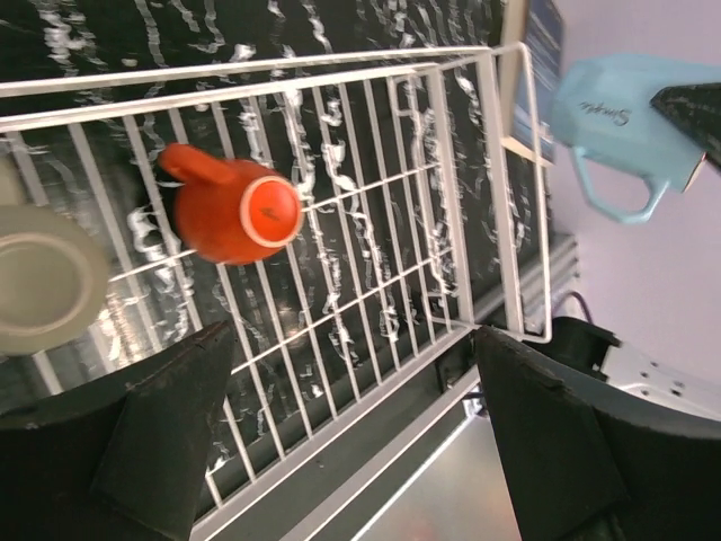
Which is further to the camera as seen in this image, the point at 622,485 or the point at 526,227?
the point at 526,227

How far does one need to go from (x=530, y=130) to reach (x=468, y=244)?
0.180 metres

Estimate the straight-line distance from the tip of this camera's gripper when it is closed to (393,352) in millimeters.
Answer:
315

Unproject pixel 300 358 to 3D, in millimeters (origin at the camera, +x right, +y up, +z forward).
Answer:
(-53, -73, 380)

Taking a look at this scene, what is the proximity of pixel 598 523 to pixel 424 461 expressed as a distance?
0.468 metres

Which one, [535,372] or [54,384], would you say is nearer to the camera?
[535,372]

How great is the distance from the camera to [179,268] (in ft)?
0.991

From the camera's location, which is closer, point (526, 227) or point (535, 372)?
point (535, 372)

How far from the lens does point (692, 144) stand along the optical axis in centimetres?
26.4

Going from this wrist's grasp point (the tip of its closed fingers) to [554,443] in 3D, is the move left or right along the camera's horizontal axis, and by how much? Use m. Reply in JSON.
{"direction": "right", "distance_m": 0.042}

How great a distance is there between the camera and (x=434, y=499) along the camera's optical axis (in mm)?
535

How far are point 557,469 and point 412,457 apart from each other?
437 millimetres

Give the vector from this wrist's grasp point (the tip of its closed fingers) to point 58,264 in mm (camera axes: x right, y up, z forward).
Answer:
(-119, 23, 23)

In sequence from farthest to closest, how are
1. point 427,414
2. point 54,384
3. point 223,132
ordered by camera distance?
point 427,414 → point 223,132 → point 54,384

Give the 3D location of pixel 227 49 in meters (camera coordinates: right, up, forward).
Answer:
(-0.096, 0.161, 0.310)

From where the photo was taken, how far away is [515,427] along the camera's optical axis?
0.374 feet

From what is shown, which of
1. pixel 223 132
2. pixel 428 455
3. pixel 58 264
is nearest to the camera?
pixel 58 264

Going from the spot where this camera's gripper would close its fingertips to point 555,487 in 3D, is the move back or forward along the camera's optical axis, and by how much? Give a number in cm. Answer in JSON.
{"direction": "back", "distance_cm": 5.9}

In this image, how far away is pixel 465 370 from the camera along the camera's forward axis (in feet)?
1.784

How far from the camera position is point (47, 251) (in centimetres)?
17.0

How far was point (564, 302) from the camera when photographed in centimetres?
74.3

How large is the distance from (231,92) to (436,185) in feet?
0.895

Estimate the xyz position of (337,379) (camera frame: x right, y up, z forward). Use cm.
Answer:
(-2.3, -9.8, 41.1)

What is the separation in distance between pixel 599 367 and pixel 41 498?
0.484m

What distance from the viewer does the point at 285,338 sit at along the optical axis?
368 mm

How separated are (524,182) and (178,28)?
48.2 cm

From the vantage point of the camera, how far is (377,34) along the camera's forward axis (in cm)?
40.6
